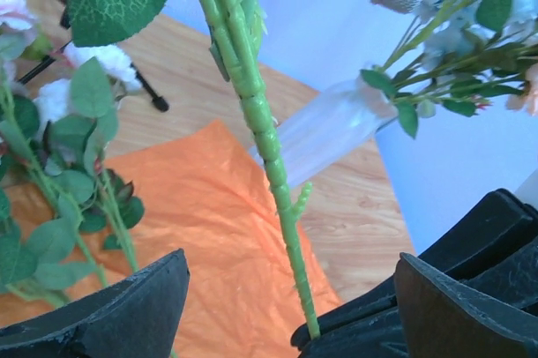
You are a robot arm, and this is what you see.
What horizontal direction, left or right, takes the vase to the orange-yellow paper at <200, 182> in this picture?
left
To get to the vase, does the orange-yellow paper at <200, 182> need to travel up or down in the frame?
up
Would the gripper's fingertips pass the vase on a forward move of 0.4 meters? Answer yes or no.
Yes
